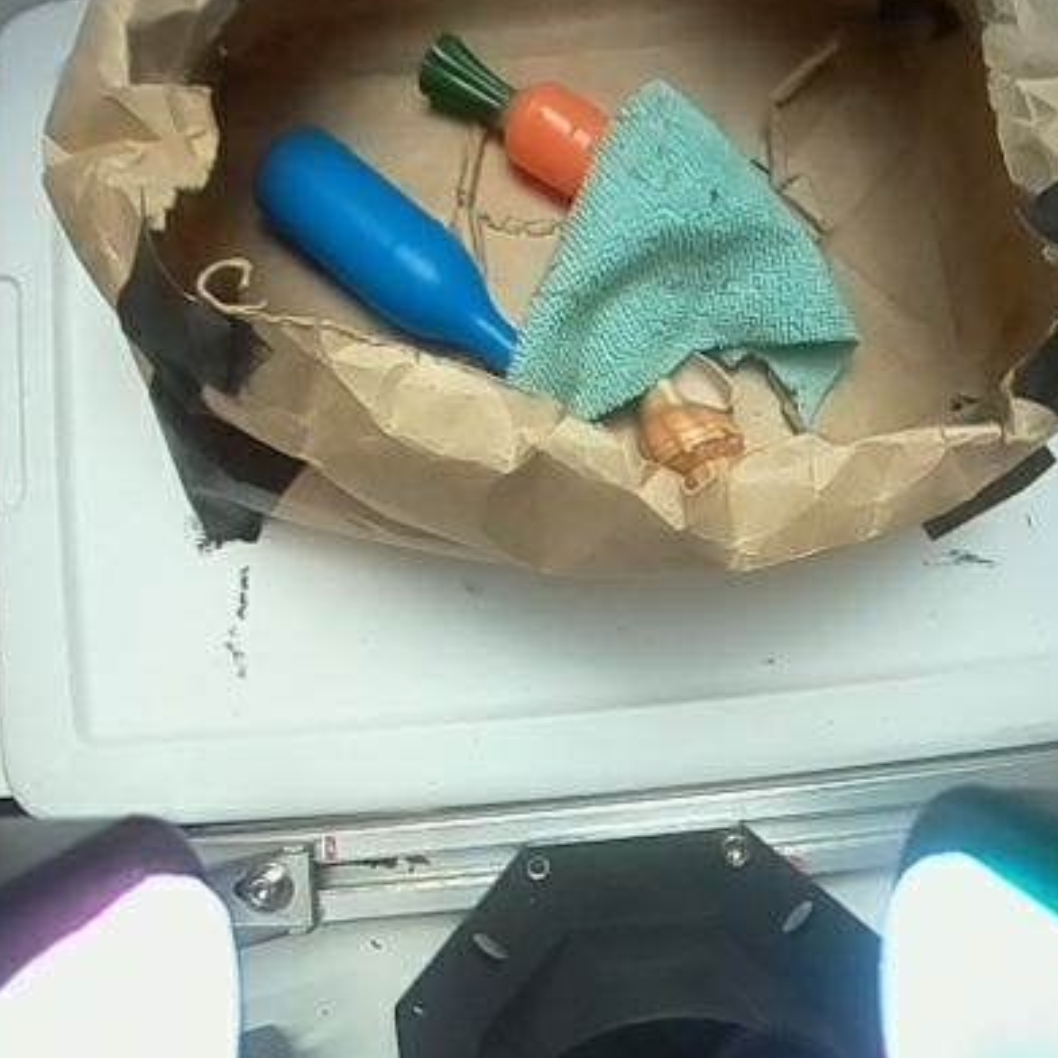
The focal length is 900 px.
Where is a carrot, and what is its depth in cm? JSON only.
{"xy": [529, 123], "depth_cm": 29.5}
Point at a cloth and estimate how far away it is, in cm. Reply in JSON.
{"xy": [685, 277], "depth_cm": 27.7}
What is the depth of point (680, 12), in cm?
30.1
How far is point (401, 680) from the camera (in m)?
0.29
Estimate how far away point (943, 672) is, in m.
0.29
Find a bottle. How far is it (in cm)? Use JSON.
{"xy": [380, 250], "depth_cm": 28.0}
